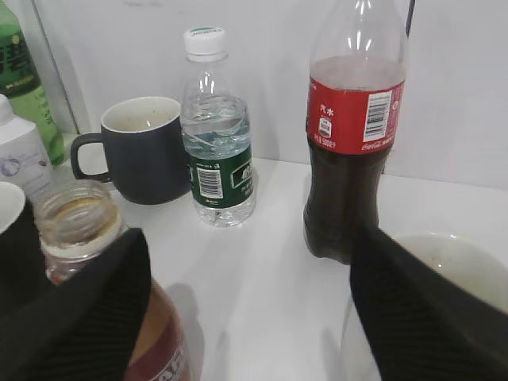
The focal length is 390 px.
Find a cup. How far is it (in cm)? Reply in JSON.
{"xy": [140, 136], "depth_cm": 35.4}
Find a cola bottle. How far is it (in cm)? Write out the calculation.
Location: (359, 53)
Edge pixels: (306, 127), (394, 133)
Span in the image = √((394 - 306)² + (133 - 127)²) = 88 px
Physical span ≈ 5.7 cm
Depth = focal length × physical span / span in the image = 390 × 5.7 / 88 = 25.3 cm
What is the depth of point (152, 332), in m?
0.18
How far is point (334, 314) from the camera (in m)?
0.28
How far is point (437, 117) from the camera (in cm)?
36.6
